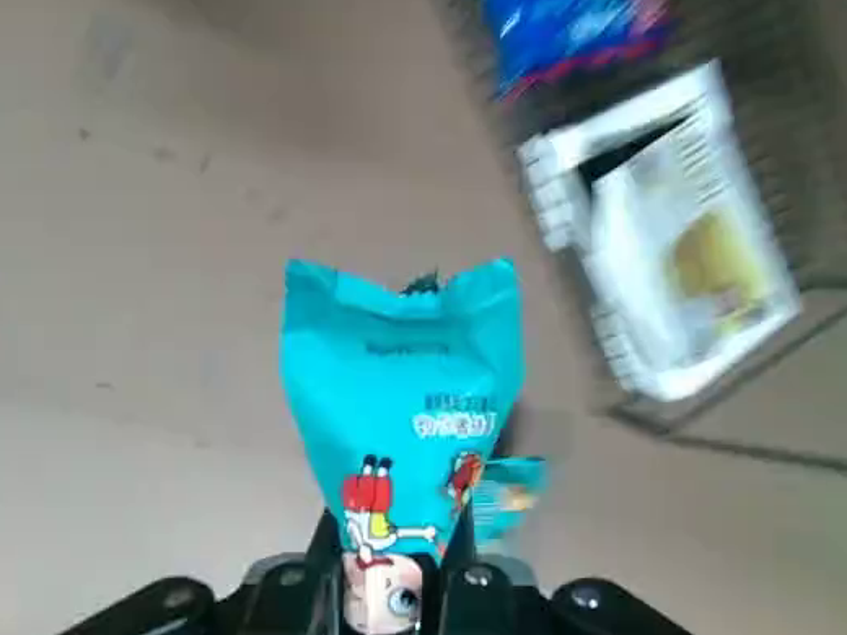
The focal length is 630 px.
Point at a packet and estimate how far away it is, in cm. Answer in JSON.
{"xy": [642, 184], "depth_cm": 31.5}
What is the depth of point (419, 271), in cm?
35.3
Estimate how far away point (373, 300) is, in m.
0.134
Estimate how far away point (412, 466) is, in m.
0.120
